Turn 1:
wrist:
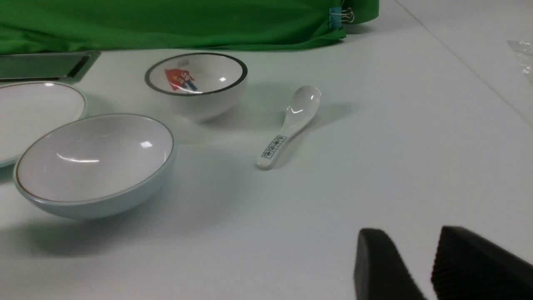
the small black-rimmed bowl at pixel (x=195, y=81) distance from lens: 46.2 cm
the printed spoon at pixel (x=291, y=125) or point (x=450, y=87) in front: the printed spoon at pixel (x=291, y=125)
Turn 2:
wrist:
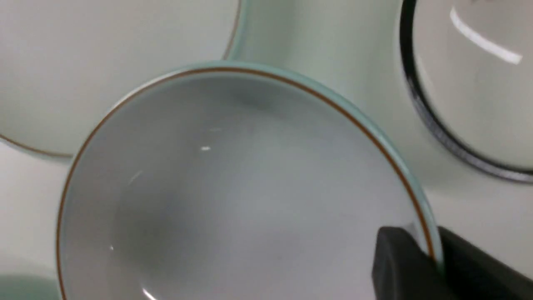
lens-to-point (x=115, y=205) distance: 15.0 cm
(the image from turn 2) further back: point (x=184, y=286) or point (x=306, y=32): point (x=306, y=32)
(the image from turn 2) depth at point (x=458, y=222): 21.1 cm
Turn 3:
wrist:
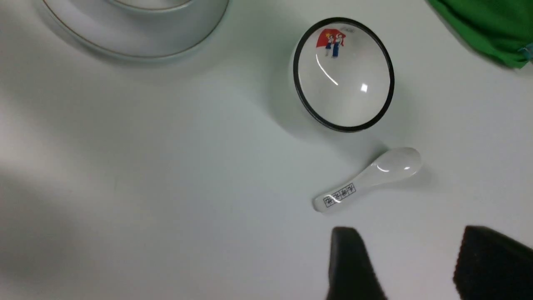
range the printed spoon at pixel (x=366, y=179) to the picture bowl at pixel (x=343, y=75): 12.5 cm
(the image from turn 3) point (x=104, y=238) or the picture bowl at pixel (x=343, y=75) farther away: the picture bowl at pixel (x=343, y=75)
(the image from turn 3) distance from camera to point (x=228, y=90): 39.7 cm
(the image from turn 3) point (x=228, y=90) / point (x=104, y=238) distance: 18.7 cm
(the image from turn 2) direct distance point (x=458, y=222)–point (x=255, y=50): 14.8 cm
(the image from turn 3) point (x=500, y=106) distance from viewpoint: 55.7 cm
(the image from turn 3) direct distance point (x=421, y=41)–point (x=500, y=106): 16.5 cm
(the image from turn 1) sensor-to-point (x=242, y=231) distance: 30.7 cm
